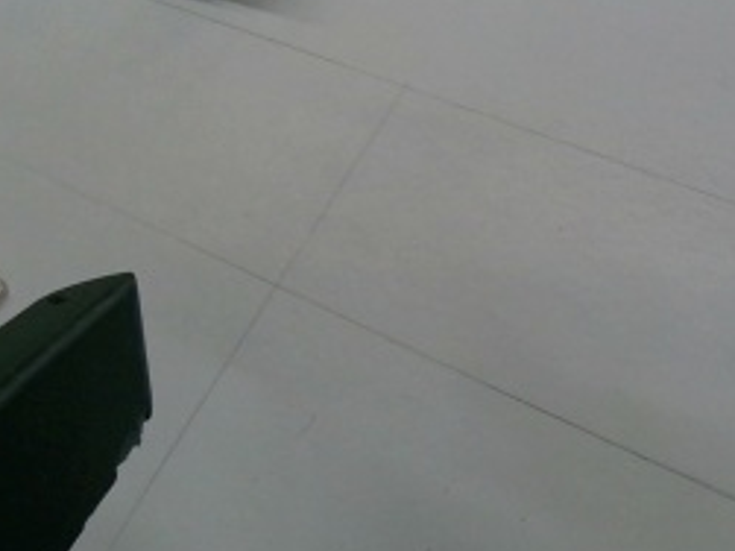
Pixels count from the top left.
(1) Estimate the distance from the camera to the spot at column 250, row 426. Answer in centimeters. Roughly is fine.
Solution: approx. 19 centimeters
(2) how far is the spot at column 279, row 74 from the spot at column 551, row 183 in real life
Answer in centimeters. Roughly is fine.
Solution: approx. 11 centimeters
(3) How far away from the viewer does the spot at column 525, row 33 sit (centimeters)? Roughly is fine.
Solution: approx. 25 centimeters
